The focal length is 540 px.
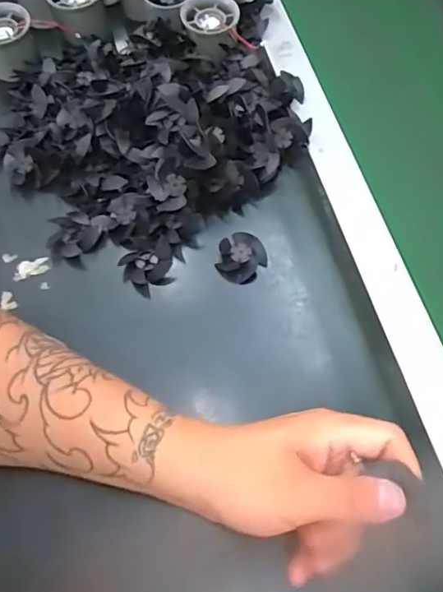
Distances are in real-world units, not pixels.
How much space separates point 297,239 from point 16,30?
1.112 ft

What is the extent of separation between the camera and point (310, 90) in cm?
51.6

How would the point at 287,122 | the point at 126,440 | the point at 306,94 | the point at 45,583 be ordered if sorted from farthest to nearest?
the point at 306,94 → the point at 287,122 → the point at 45,583 → the point at 126,440

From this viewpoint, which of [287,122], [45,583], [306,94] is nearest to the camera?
[45,583]

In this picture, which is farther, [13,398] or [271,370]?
[271,370]

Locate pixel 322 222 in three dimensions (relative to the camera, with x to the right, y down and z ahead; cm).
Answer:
(8.9, -6.4, 45.8)

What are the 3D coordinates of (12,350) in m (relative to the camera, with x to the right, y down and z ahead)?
(-0.130, 0.032, 0.358)

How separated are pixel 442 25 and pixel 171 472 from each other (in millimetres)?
903

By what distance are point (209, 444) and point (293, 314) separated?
14.0 cm

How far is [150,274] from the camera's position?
44.0 cm

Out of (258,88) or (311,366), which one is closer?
(311,366)

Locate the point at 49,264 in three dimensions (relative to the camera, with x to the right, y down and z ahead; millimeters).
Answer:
(-141, -28, 457)

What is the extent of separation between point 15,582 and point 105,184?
0.955 ft

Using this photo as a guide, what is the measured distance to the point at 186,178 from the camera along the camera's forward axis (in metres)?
0.42

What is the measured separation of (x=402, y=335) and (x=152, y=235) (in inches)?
8.55

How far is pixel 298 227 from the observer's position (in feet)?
1.51

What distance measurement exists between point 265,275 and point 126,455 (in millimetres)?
180

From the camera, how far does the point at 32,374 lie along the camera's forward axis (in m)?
0.35

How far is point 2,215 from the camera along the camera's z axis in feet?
1.64

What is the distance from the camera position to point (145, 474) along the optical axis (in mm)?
335

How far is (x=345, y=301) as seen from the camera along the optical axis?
0.43m

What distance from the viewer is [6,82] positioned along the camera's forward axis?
0.53 metres

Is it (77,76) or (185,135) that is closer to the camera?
(185,135)
